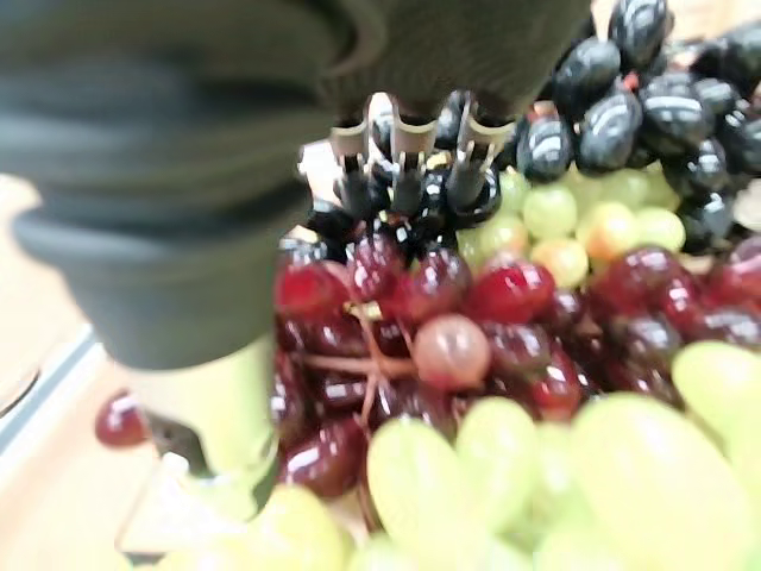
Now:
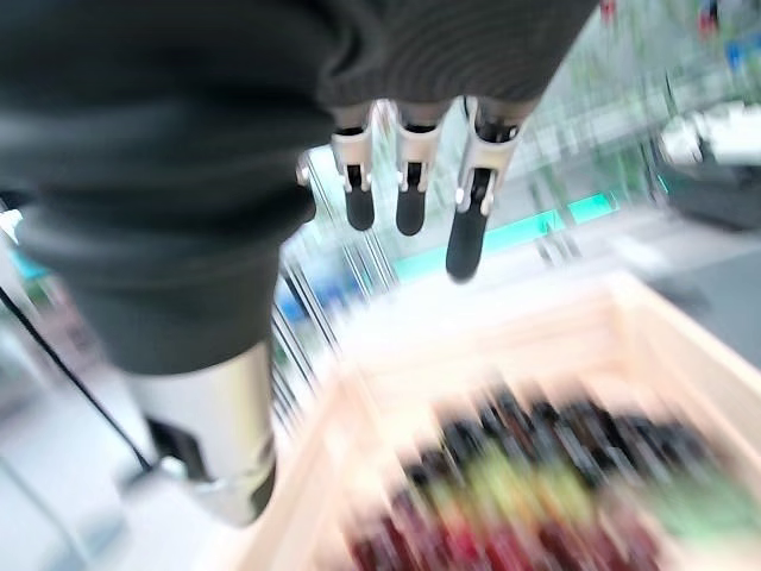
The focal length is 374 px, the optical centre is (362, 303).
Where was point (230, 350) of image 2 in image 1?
on the gripper
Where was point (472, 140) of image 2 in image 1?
moved
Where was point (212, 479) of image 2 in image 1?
on the gripper
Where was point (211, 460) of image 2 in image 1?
on the gripper
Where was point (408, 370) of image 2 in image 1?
hidden
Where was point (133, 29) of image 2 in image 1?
on the gripper
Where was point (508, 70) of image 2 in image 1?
on the gripper
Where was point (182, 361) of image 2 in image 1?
on the gripper
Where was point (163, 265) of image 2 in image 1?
on the gripper
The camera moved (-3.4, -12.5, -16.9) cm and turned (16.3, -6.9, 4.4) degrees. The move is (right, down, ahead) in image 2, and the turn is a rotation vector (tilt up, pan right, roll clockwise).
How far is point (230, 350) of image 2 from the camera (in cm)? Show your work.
In image 1: it moves with the camera, so can't triangulate
Estimated depth ≈ 7.2 cm
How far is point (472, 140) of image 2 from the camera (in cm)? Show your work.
In image 1: it moved, so can't triangulate
Estimated depth ≈ 12.5 cm
